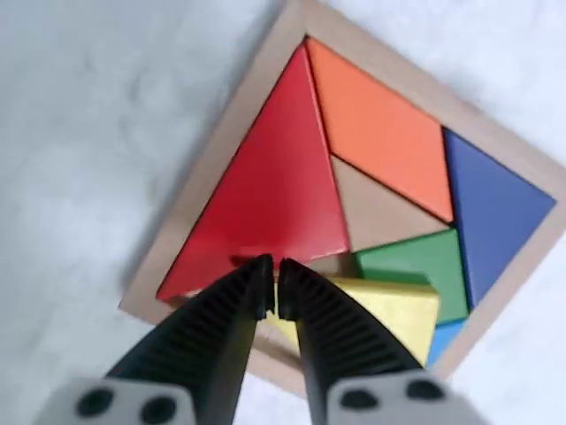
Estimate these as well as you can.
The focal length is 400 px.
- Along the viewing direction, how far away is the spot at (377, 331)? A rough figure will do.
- Roughly 9 centimeters
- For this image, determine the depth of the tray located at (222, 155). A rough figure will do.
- Roughly 13 centimeters
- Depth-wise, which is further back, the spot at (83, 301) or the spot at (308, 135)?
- The spot at (83, 301)
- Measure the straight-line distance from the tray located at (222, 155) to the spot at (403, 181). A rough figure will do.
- Roughly 6 centimeters
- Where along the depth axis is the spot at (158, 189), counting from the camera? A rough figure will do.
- Roughly 15 centimeters
